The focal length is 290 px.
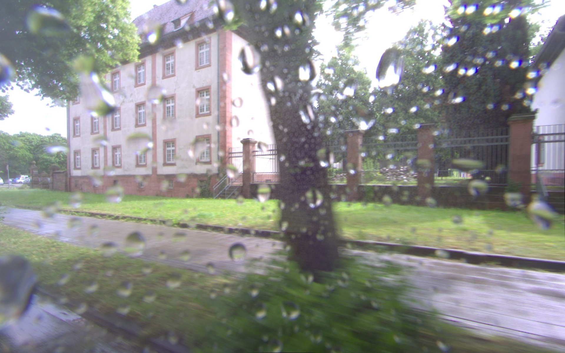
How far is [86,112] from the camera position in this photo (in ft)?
97.3

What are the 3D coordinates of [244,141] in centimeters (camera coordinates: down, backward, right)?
(-247, -1850, -245)

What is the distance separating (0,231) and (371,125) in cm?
3050

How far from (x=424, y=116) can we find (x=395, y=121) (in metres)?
2.68

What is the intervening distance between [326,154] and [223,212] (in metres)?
8.32

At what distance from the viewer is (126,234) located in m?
7.56

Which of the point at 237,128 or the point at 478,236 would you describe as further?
the point at 237,128

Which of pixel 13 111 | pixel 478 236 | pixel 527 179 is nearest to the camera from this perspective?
pixel 478 236

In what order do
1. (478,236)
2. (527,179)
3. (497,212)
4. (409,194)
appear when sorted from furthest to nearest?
(409,194), (527,179), (497,212), (478,236)

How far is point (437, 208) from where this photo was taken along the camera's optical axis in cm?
1170

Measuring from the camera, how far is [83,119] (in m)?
30.0

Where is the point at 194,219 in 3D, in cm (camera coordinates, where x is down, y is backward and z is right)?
(111, -884, -271)

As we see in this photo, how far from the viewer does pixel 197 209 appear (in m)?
11.2

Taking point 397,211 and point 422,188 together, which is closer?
point 397,211

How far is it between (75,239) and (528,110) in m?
17.1

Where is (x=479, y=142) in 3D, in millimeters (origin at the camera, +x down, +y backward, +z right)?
(-1718, -13174, 8983)

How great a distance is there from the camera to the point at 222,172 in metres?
19.8

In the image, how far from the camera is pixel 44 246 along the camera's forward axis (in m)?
6.33

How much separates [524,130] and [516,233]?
7238 mm

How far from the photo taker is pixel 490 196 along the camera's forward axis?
11.9 meters

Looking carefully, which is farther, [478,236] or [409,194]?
[409,194]

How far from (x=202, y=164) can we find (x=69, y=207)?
29.9ft

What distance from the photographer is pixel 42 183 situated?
3537 cm
